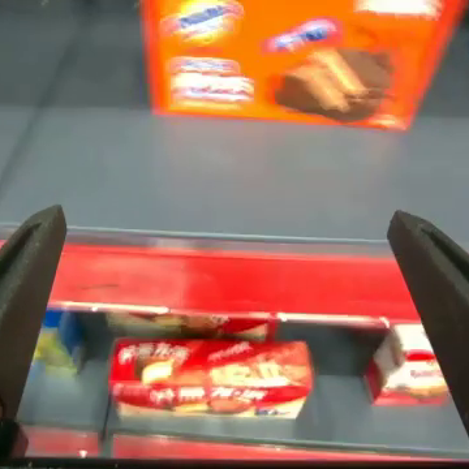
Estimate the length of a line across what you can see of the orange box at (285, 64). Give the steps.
Physical span ~ 18.1 cm
Opposite edges: (149, 64), (437, 64)
Span in pixels = 437 - 149 = 288 px
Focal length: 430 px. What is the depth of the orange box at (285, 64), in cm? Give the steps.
Distance from the camera = focal length * physical span / span in pixels = 430 * 18.1 / 288 = 27.0 cm
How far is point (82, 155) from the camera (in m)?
0.286
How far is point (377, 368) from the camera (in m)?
0.551
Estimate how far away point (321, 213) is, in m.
0.248
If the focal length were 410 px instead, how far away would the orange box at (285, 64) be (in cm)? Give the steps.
Distance from the camera = focal length * physical span / span in pixels = 410 * 18.1 / 288 = 25.8 cm
